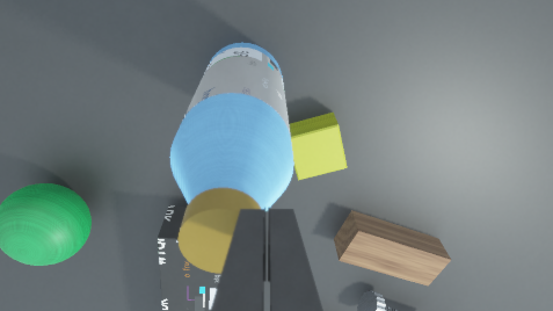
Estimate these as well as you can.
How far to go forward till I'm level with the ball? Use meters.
0.124m
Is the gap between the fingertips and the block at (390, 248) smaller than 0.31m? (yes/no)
yes
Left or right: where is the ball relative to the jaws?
left
